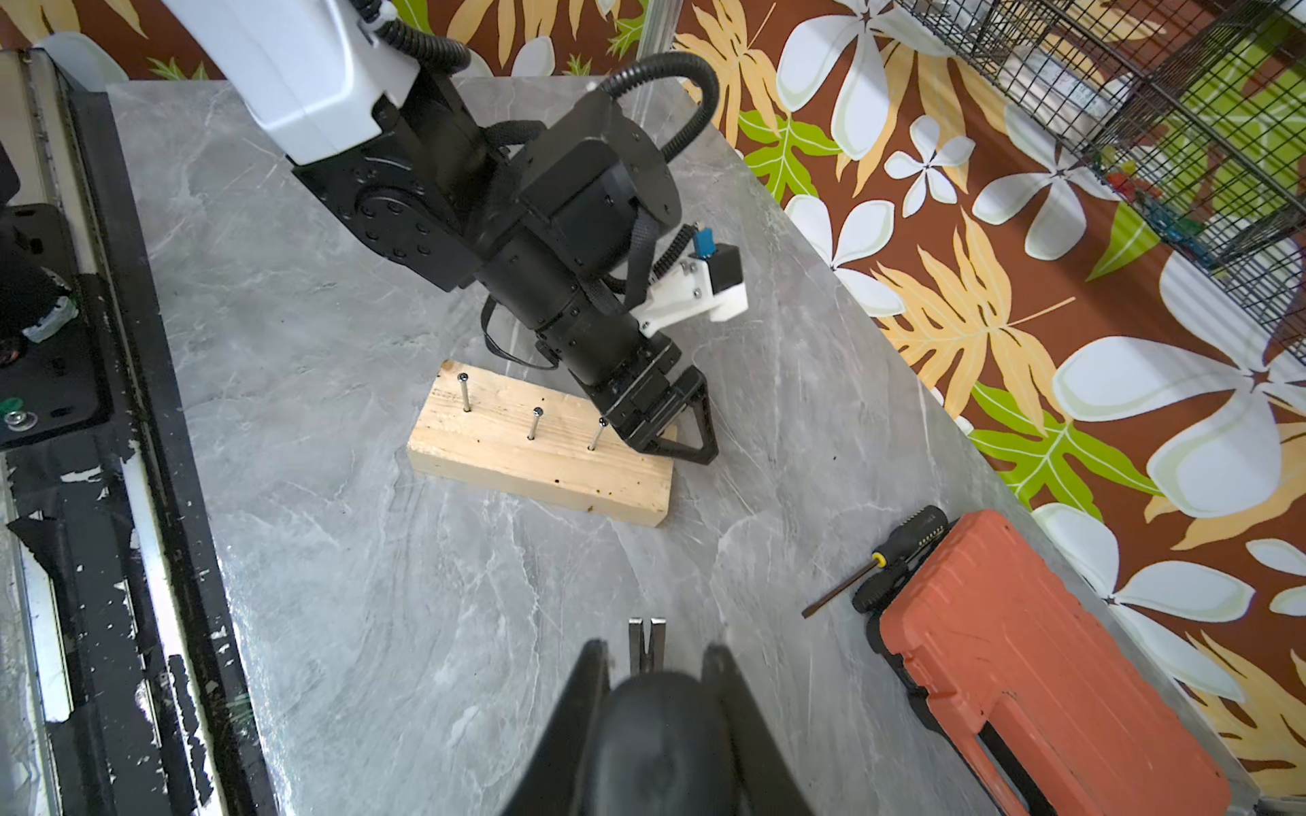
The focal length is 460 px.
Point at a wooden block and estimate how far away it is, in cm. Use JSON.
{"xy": [473, 446], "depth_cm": 34.6}
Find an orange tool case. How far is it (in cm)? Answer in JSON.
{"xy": [1031, 689], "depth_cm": 36.7}
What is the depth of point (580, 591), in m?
0.358
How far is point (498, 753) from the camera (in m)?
0.297
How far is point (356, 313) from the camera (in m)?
0.411
